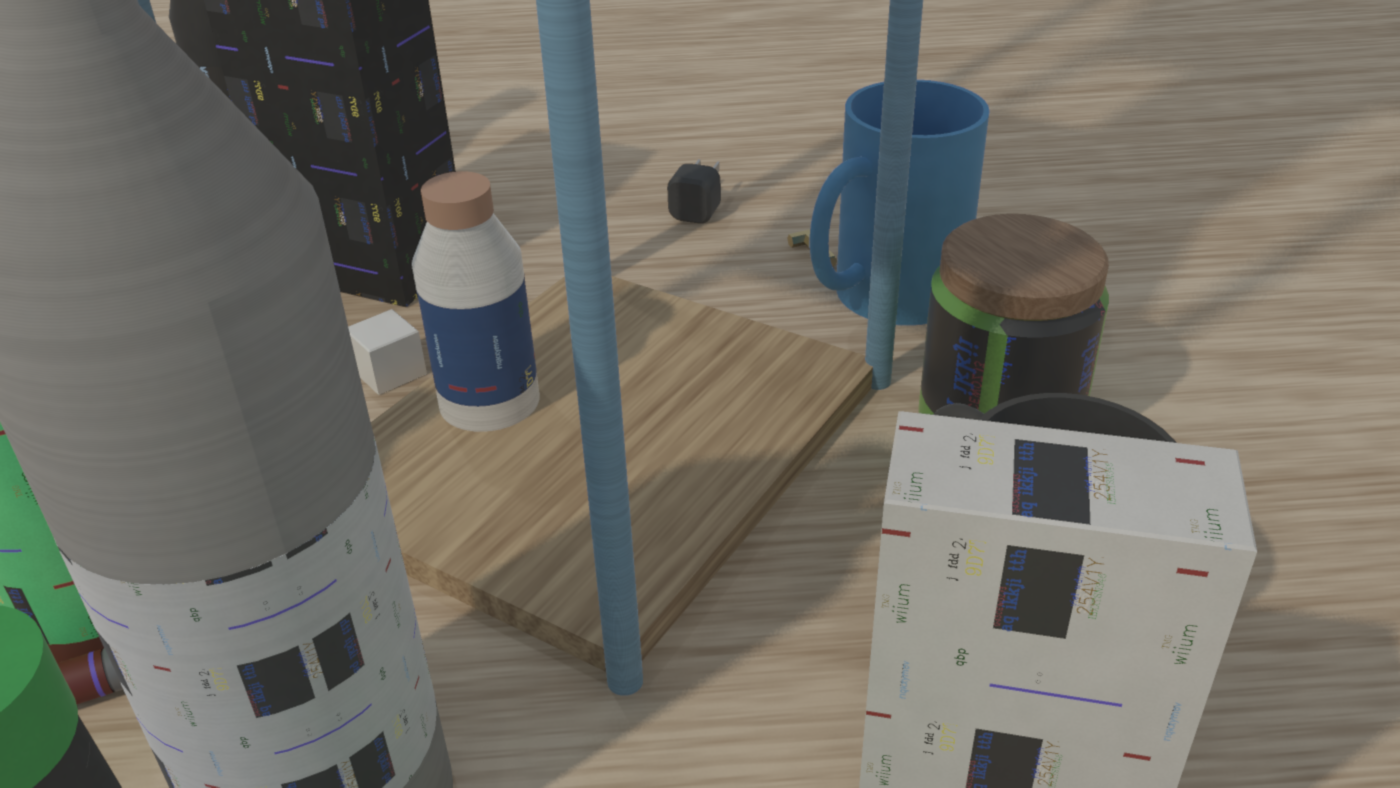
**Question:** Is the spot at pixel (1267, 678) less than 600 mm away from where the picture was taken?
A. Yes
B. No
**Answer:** A

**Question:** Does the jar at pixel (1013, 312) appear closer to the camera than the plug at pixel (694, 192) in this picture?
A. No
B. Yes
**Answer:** B

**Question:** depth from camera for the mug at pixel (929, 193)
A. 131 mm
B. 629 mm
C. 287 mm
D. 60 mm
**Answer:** B

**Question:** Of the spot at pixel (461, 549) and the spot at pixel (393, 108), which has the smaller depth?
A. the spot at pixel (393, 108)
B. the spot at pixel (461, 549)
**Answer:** B

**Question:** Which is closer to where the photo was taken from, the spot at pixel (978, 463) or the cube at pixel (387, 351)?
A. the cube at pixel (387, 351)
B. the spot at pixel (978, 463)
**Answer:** B

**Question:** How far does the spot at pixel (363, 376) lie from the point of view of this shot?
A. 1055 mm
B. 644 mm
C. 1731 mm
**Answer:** B

